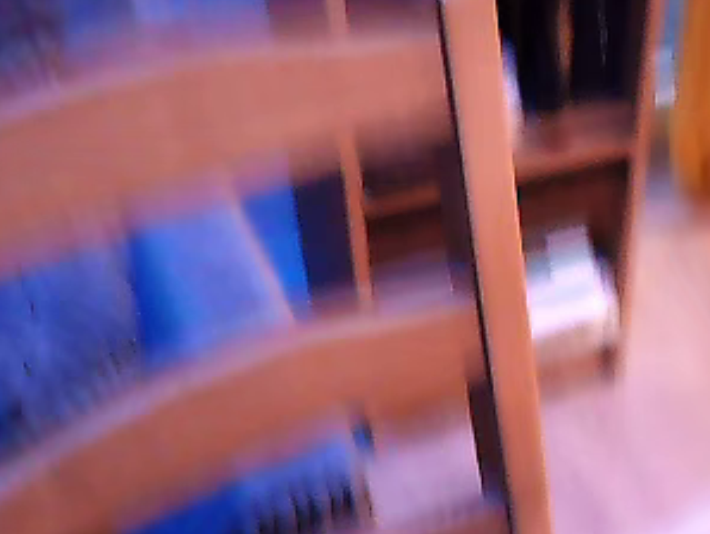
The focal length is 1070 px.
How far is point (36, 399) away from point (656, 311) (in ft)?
3.888

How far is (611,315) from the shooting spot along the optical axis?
1.431m

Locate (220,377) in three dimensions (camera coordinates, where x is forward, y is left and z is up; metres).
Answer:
(0.491, 0.059, -0.050)

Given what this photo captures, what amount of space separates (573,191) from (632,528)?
0.433 meters

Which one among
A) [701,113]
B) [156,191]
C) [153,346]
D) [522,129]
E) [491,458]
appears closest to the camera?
[156,191]

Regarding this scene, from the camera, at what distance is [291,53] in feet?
1.482

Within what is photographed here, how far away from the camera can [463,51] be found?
48.3cm

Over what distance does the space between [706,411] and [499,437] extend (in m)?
0.969

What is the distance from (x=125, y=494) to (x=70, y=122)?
165 mm

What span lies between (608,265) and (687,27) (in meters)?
0.444

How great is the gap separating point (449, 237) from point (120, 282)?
0.316 m

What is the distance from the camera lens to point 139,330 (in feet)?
2.505

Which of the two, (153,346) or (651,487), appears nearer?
(153,346)

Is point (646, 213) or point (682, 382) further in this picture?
point (646, 213)

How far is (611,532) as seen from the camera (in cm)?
129.1

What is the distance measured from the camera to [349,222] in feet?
4.123

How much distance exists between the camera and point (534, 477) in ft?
1.946

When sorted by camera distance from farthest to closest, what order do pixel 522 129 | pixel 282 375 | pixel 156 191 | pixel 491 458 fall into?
pixel 522 129 > pixel 491 458 > pixel 282 375 > pixel 156 191

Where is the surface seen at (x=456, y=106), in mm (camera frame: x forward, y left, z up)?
(491, -46, 72)

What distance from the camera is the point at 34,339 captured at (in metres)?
0.697

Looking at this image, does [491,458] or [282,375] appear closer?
[282,375]

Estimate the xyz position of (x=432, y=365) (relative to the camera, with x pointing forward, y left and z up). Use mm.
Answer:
(543, -38, -50)

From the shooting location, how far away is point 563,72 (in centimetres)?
126.5
